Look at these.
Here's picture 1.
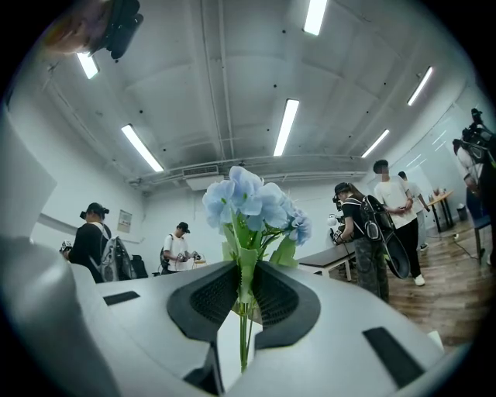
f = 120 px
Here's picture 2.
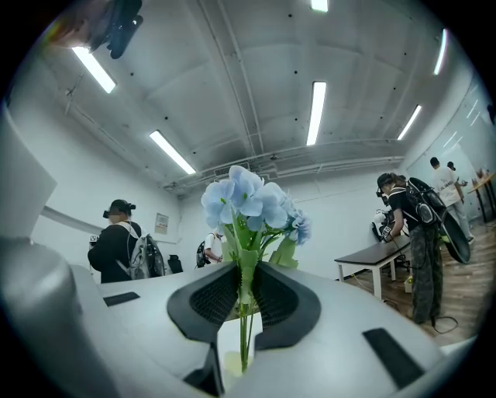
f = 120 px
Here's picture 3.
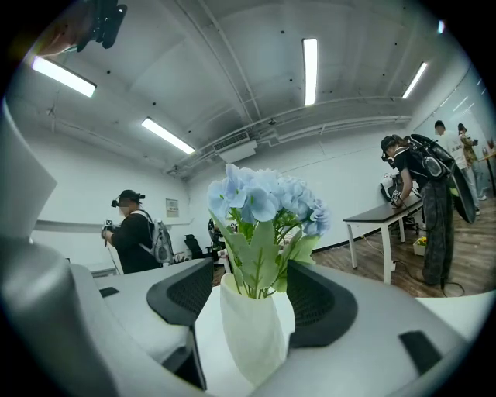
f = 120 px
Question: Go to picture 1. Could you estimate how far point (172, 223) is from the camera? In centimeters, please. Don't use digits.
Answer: two hundred ninety centimetres

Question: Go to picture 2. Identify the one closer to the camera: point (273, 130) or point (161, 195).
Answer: point (273, 130)

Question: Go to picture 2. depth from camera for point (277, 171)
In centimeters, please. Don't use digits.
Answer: two hundred eighty centimetres

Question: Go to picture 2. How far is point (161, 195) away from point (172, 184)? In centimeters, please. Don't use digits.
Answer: fifty-six centimetres

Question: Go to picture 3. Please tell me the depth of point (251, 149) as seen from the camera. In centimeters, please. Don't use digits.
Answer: two hundred eighty centimetres

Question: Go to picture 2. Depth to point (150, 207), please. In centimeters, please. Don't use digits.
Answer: two hundred fifty-two centimetres

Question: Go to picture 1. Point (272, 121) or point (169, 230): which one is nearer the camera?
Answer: point (272, 121)

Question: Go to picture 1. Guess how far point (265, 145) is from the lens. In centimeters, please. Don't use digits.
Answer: three hundred nine centimetres

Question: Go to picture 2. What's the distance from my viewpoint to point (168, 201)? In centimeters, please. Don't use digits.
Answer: three hundred nineteen centimetres

